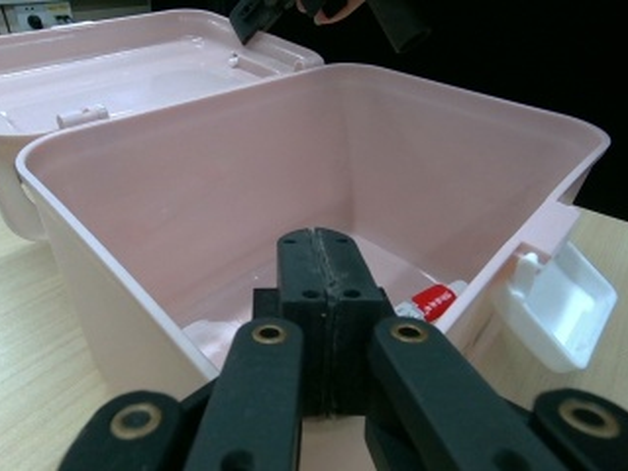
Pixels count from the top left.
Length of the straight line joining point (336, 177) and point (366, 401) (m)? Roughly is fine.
0.25 m
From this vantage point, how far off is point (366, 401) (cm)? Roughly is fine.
8 cm
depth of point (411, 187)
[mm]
300 mm
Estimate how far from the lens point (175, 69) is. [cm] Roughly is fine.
35 cm
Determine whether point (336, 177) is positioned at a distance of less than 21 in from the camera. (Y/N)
Y
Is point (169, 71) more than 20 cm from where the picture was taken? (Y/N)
Y
